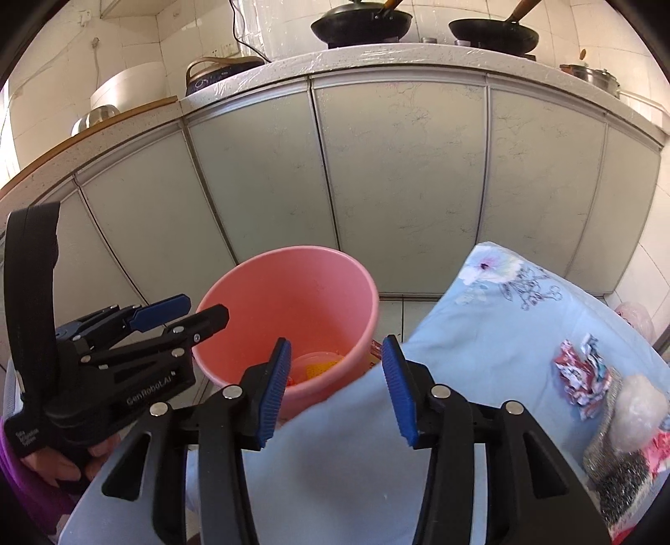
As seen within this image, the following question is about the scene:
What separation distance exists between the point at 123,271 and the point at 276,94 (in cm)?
52.8

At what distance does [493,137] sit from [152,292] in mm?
882

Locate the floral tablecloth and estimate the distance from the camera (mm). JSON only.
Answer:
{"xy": [481, 335], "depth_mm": 222}

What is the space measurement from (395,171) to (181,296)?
0.535 meters

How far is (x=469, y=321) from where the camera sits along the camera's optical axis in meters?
0.234

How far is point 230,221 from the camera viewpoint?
0.756 metres

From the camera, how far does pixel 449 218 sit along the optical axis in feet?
2.026

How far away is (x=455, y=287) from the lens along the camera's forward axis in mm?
286

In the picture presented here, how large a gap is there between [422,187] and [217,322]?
56.5cm

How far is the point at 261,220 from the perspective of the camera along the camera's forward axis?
2.405 ft

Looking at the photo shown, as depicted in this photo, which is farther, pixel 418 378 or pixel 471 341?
pixel 471 341

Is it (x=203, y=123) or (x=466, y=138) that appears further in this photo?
(x=203, y=123)

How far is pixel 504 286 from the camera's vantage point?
0.816 ft

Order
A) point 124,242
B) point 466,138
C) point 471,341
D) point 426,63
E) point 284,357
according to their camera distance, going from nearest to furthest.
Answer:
point 284,357 < point 471,341 < point 426,63 < point 124,242 < point 466,138

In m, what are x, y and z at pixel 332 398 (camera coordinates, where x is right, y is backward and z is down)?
(-0.003, -0.200, 0.102)

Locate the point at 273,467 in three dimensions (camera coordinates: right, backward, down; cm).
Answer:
(-4.8, -15.5, 14.6)

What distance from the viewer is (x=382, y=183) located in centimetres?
59.4

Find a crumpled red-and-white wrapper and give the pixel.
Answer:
[582,377]

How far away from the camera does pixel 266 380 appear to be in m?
0.084
